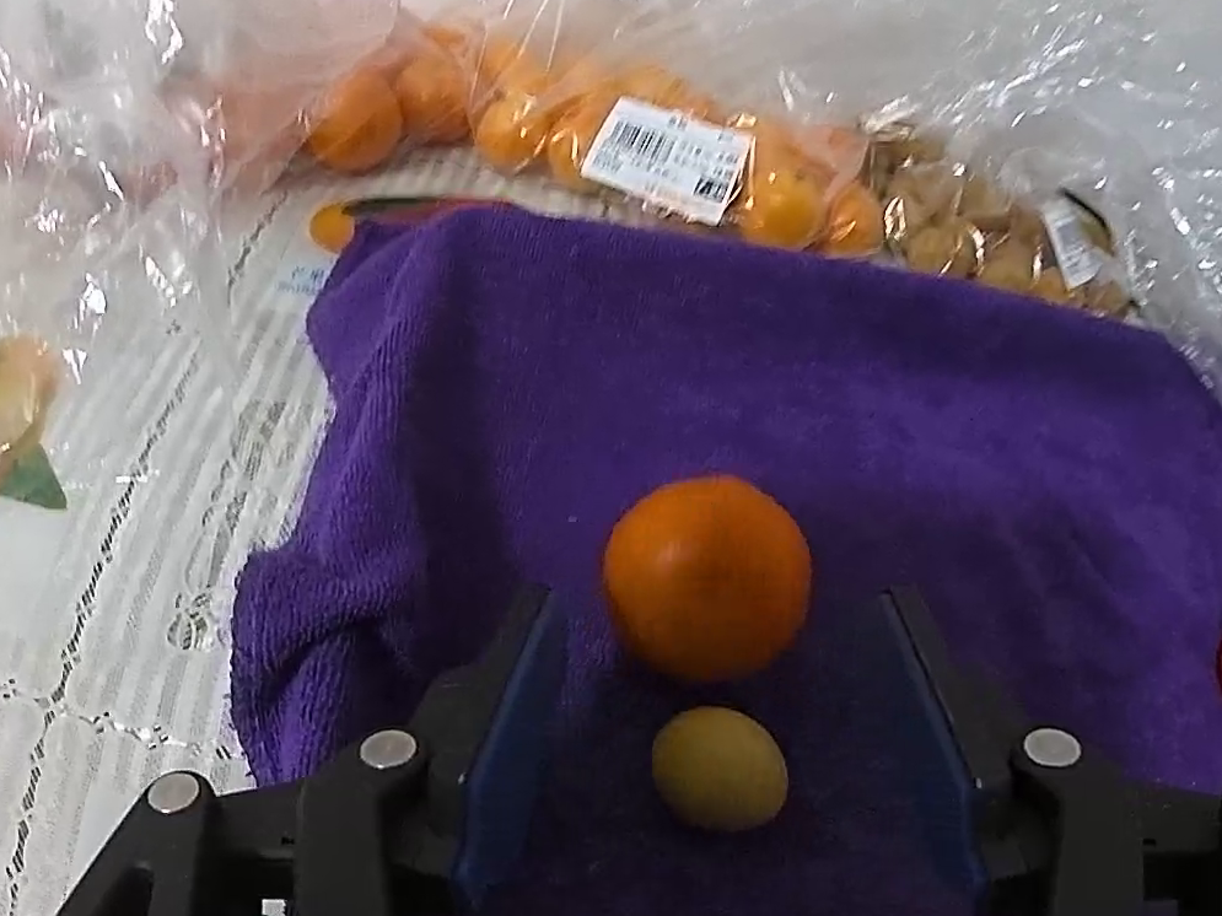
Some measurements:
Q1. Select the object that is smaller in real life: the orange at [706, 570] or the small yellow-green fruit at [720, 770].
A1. small yellow-green fruit

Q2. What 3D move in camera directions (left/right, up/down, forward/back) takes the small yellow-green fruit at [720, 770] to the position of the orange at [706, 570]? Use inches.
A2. 0.1 left, 1.4 up, 0.2 forward

